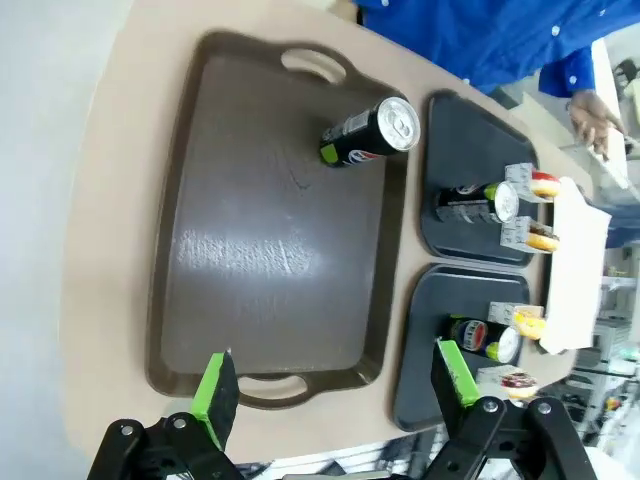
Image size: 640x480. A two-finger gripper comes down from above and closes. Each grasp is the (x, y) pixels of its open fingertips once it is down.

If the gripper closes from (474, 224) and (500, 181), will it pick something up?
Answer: Yes

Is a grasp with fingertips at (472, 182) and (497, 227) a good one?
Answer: Yes

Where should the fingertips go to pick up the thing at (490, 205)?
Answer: [[486, 175], [490, 230]]

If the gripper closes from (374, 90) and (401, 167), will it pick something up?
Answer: Yes

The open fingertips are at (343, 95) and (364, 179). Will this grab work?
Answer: No

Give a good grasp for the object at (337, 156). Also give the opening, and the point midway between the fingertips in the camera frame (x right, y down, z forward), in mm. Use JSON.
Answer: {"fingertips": [[366, 97], [393, 164]], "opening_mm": 74, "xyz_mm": [60, -114, 349]}

